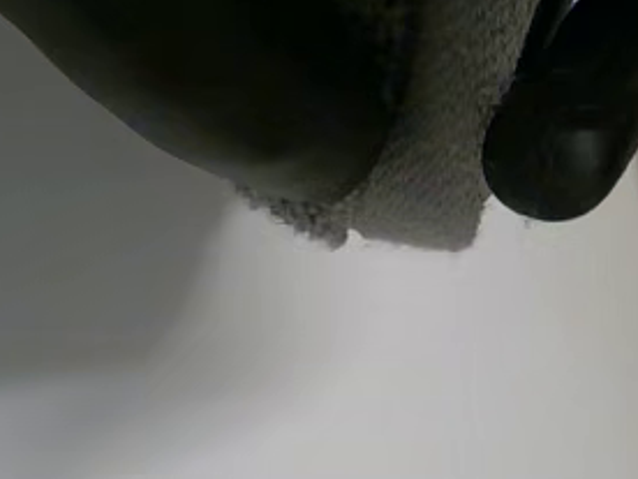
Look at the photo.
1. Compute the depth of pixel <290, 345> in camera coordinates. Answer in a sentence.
Seen from the camera, pixel <290, 345> lies at a depth of 0.26 m.
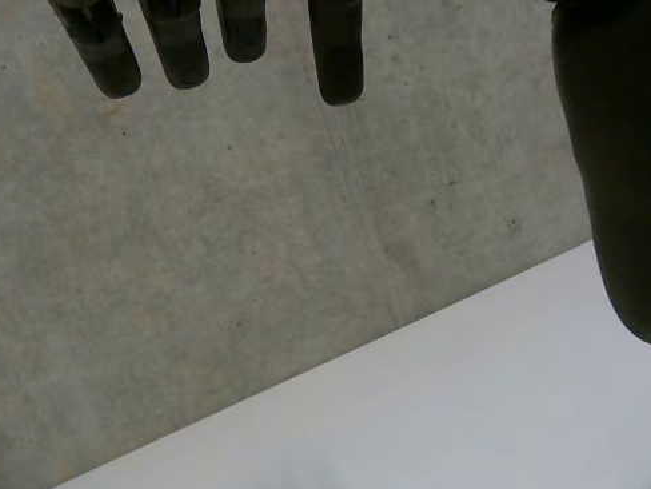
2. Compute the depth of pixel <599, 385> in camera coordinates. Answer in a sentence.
Seen from the camera, pixel <599, 385> lies at a depth of 0.47 m.
